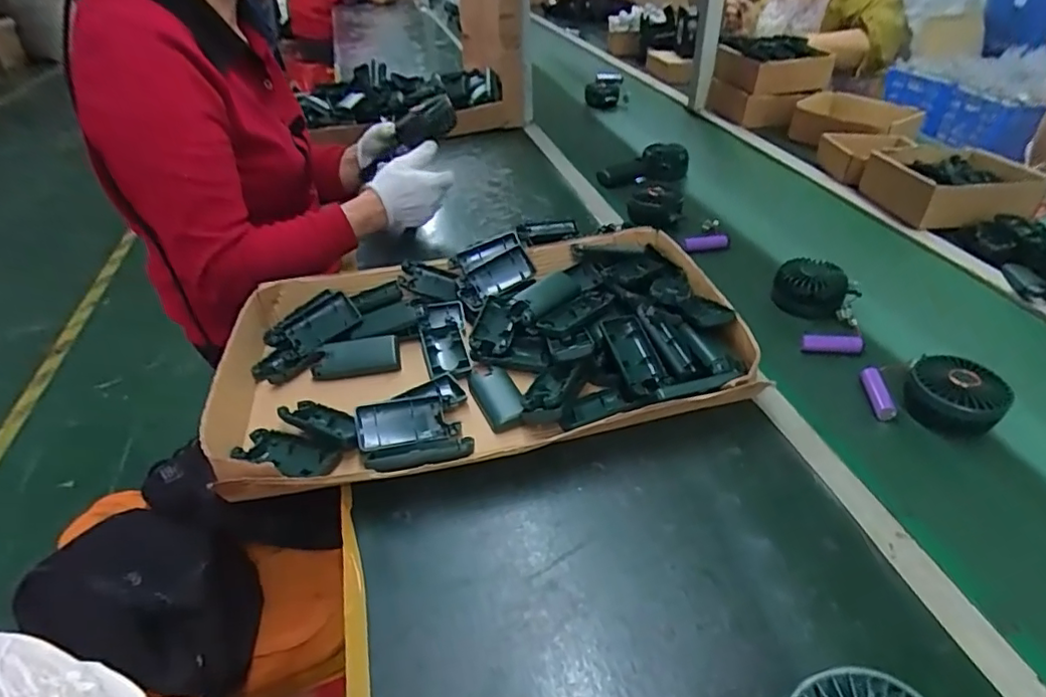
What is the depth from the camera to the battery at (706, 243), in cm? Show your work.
Opposite edges: (682, 246), (729, 239)
Actual span parallel to the image plane ≈ 7.1 cm
Apparent span = √((729 − 682)² + (246 − 239)²) = 48 px
Focal length ≈ 580 px
Depth = focal length × actual span / apparent span = 580 × 7.1 / 48 = 85.8 cm
